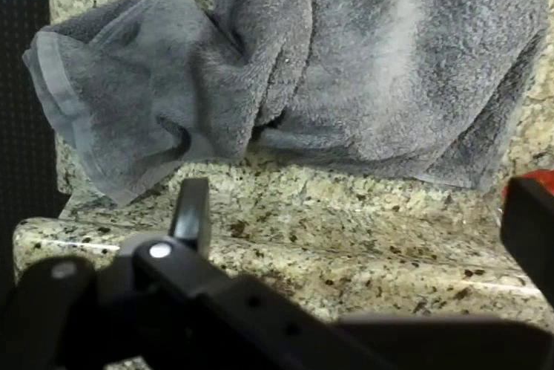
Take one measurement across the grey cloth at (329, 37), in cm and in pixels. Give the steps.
Actual size ≈ 47.3 cm
Endpoints: (25, 51), (546, 28)
Size in the image = √((546 - 25)² + (51 - 28)²) = 522 px
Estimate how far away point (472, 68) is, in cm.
44.1
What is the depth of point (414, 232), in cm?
56.7
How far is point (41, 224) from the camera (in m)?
0.48
